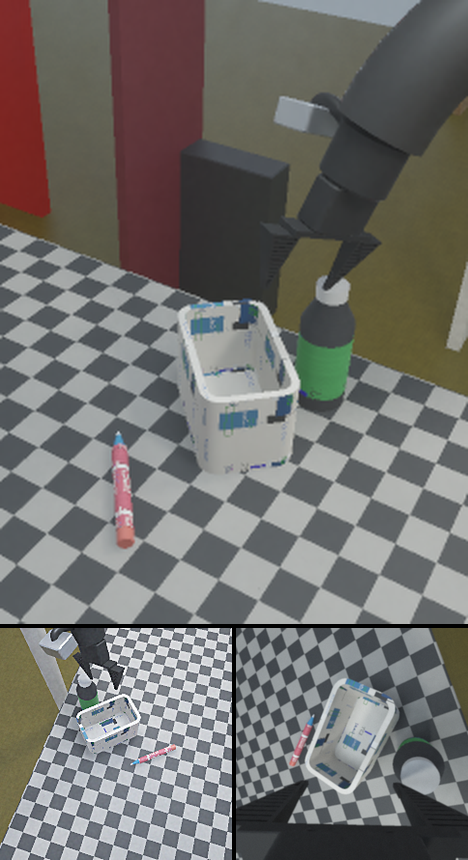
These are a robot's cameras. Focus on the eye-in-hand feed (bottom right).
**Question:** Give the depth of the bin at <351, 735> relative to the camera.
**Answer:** 28.2 cm

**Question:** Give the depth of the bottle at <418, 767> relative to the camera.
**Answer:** 12.2 cm

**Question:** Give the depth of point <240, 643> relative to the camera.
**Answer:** 36.7 cm

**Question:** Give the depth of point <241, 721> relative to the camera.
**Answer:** 39.5 cm

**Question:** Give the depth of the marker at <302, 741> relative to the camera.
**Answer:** 31.3 cm

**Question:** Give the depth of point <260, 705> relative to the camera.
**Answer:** 36.3 cm

